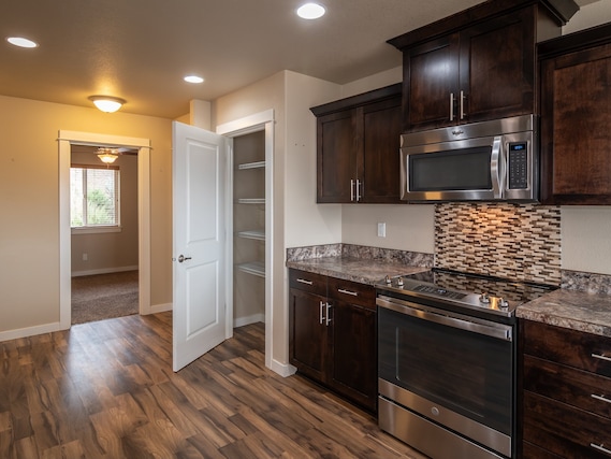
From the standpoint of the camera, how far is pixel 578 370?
1.79m

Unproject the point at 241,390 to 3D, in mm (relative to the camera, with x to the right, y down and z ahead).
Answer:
(-491, 1222, 3110)

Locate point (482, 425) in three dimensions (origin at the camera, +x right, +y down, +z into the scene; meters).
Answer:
(0.88, 0.97, 2.09)

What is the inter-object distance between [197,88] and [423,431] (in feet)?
11.1

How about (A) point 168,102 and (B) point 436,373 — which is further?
(A) point 168,102

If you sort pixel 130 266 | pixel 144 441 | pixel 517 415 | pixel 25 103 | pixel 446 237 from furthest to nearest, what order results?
pixel 130 266 > pixel 25 103 > pixel 446 237 > pixel 144 441 > pixel 517 415

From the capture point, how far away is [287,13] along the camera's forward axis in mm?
2369

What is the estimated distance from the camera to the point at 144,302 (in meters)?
5.13

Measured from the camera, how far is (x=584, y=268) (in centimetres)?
233

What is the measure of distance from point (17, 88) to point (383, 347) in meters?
4.07

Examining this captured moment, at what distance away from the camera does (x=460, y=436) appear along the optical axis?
2187 mm

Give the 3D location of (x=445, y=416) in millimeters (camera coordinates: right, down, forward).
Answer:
(747, 1003, 2241)

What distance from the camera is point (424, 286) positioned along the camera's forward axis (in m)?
2.45

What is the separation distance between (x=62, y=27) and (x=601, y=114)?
3.03 meters

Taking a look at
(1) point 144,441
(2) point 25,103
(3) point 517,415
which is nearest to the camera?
(3) point 517,415

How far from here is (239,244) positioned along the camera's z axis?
4674 mm

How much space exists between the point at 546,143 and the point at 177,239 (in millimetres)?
2680

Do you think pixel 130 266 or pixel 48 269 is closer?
pixel 48 269

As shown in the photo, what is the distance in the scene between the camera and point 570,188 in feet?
6.81

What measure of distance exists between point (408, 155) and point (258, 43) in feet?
4.16

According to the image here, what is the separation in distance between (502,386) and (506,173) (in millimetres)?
1065

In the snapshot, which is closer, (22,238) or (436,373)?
(436,373)

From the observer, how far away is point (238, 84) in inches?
148
